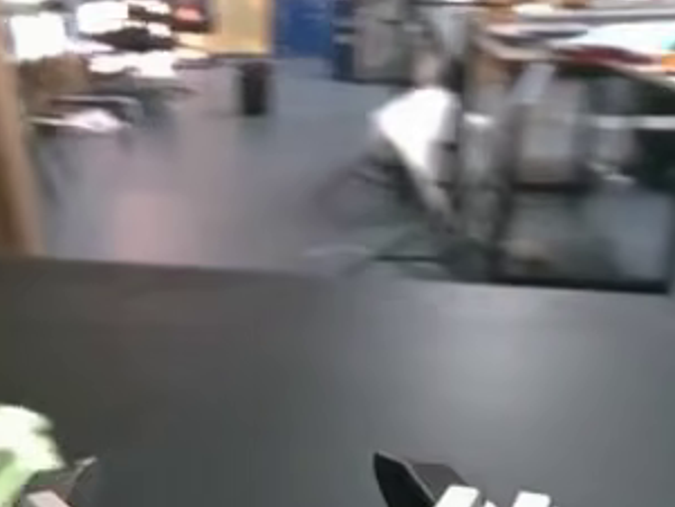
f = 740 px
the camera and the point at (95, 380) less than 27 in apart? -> Yes.
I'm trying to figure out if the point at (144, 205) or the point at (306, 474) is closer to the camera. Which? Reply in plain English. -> Depth-wise, of the point at (144, 205) and the point at (306, 474), the nearer is the point at (306, 474).
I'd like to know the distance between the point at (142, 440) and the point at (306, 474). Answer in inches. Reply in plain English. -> The vector from the point at (142, 440) to the point at (306, 474) has a length of 3.7 in.
